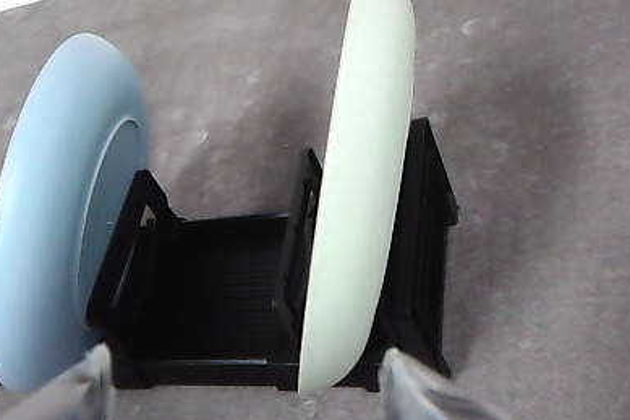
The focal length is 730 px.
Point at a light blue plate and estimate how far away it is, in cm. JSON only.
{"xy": [76, 153], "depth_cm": 33.8}
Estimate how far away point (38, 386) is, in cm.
37.9
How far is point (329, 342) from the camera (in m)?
0.280
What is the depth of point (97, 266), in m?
0.403
